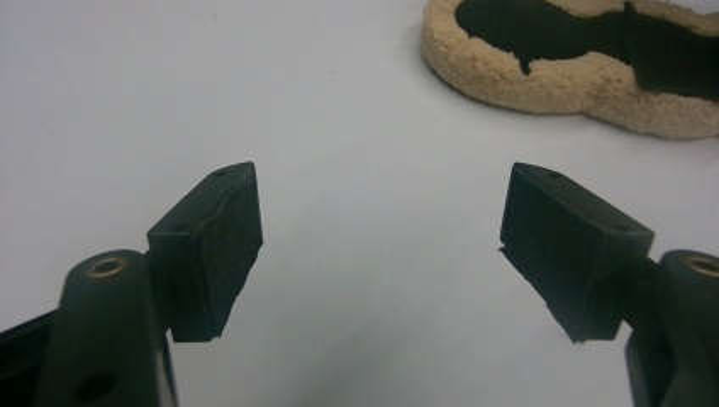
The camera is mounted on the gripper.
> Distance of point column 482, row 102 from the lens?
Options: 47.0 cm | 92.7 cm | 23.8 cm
23.8 cm
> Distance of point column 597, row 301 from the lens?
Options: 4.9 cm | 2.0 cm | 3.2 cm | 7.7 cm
7.7 cm
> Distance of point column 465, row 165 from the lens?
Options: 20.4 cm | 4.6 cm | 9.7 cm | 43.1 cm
20.4 cm
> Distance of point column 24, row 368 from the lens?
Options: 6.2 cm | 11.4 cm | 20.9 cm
6.2 cm
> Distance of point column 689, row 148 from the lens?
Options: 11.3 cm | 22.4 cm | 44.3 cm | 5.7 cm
22.4 cm
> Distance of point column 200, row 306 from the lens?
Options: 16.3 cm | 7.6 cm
7.6 cm
